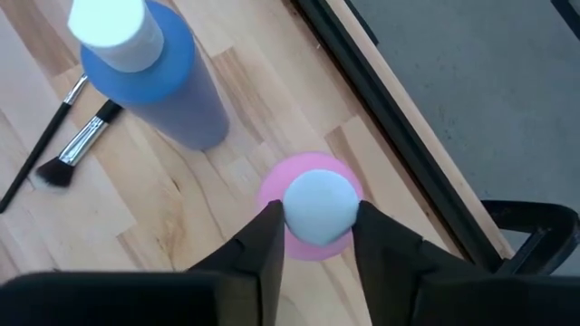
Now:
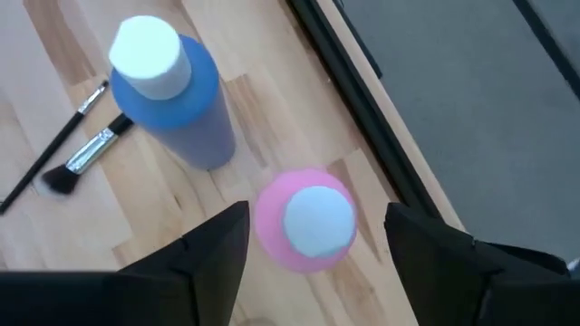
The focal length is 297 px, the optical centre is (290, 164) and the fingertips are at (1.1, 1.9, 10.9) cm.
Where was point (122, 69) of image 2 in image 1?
[86, 39]
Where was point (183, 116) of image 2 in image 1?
[162, 90]
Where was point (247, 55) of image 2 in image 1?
[232, 27]
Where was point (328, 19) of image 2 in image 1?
out of view
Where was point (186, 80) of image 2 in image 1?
[158, 47]
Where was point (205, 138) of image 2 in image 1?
[192, 113]
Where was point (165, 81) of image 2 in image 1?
[134, 48]
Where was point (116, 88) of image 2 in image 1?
[86, 64]
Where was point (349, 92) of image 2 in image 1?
[342, 58]
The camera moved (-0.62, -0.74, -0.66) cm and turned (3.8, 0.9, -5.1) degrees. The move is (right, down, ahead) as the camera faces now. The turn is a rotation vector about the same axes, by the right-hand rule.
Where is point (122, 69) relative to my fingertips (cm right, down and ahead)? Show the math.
Match in image 1: (86, 39)
Lens distortion: small
With the camera's turn undone = (86, 39) rotated by (-3.8, -0.9, 5.1) degrees = (96, 43)
Parallax in x = 96 − 122 = -26 px
Pixels from centre = 96 − 290 = -194 px
Depth = (focal length × move right − pixels from centre × move ahead) ÷ parallax = (297 × (-0.62) − (-194) × (-0.66)) ÷ (-26) = (-184.14 − 128.04) ÷ (-26) = -312.18 ÷ (-26) = 12.0 cm
Right of the camera = (x − centre x) × depth ÷ focal length = (122 − 290) × 12.0 ÷ 297 = -6.8 cm
Down from the camera = (y − centre y) × depth ÷ focal length = (69 − 164) × 12.0 ÷ 297 = -3.8 cm
From the fingertips = (right, down, depth) − fingertips = (-6.8, -3.8, 12.0) − (1.1, 1.9, 10.9) = (-7.9, -5.7, 1.1) cm
If I closed now, would that point be between the fingertips? no
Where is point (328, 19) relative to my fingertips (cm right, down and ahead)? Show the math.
Match in image 1: out of view, so can't triangulate
Estimated depth ≈ 29.1 cm
Right of the camera ≈ 3.8 cm
Down from the camera ≈ -14.4 cm
From the fingertips = (right, down, depth) − fingertips = (3.8, -14.4, 29.1) − (1.1, 1.9, 10.9) = (2.7, -16.3, 18.2) cm
If I closed now, would that point be between the fingertips? no
